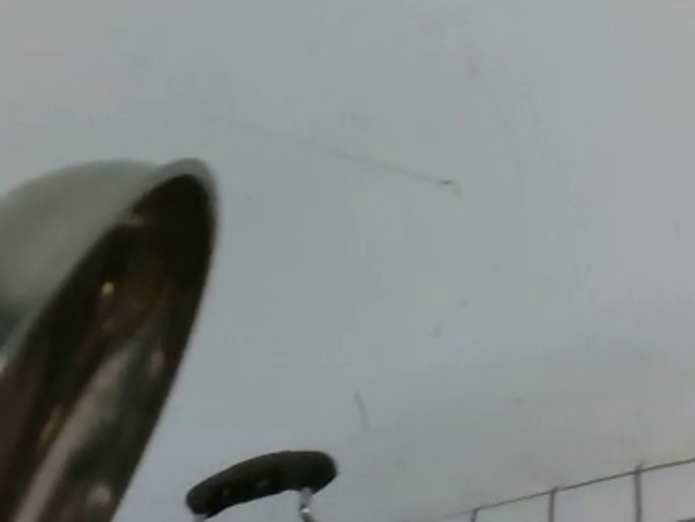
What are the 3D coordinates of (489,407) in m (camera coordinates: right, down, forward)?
(0.076, 0.078, 0.641)

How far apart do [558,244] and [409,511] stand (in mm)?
193

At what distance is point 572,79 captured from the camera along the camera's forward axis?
0.544m

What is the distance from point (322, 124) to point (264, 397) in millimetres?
170

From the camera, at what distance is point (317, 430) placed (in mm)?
669

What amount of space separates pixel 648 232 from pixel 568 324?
64 millimetres

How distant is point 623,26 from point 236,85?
0.178m

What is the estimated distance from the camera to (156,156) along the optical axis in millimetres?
605

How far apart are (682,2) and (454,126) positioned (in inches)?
4.37

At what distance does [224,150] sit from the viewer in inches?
23.47

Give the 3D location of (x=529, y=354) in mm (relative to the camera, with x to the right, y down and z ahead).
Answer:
(93, 48, 621)

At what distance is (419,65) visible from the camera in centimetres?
55.6

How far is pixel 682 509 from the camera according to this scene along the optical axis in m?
0.616

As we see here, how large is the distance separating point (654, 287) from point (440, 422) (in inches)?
5.40

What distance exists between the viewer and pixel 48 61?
1.933 feet

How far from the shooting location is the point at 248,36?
0.565 meters

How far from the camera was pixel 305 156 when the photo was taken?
0.589 meters

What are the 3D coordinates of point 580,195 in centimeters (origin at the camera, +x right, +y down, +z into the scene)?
(10.8, -3.0, 57.2)
